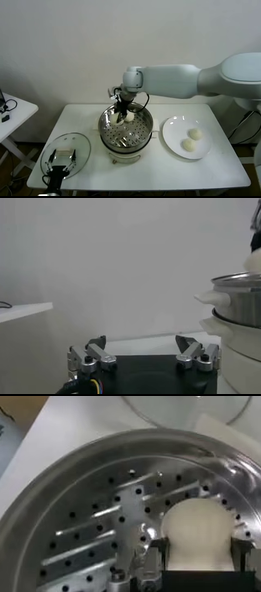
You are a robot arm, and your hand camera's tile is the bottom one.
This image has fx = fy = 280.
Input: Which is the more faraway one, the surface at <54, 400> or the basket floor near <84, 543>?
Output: The surface at <54, 400> lies farther out.
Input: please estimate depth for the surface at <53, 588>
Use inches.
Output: Roughly 11.5 inches from the viewpoint.
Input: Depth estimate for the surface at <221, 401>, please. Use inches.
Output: I'd say 19.3 inches.
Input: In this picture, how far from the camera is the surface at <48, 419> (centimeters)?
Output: The depth is 48.9 centimeters.
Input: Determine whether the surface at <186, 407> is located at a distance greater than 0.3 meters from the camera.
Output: Yep
